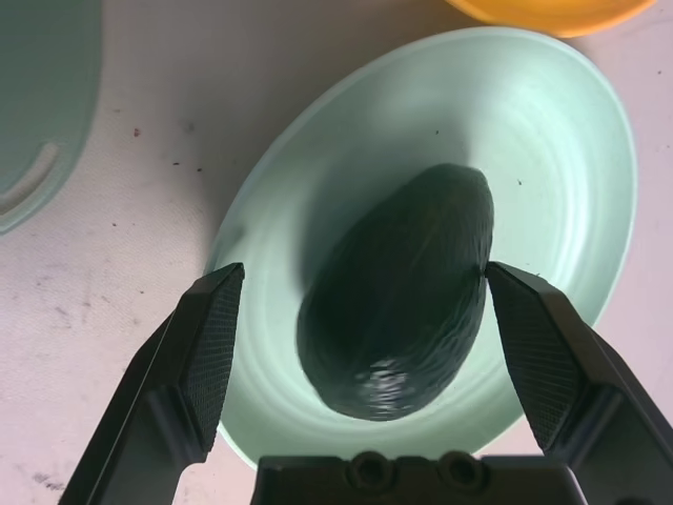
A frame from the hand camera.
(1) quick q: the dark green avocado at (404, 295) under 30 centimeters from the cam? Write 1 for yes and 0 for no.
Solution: 1
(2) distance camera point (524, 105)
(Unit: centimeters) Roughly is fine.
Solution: 16 centimeters
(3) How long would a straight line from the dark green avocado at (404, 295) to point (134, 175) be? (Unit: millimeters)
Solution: 89 millimeters
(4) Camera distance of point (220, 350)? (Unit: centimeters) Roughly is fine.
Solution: 10 centimeters
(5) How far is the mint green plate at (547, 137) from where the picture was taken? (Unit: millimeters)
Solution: 171 millimeters
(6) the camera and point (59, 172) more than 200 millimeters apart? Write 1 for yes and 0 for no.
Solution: 0
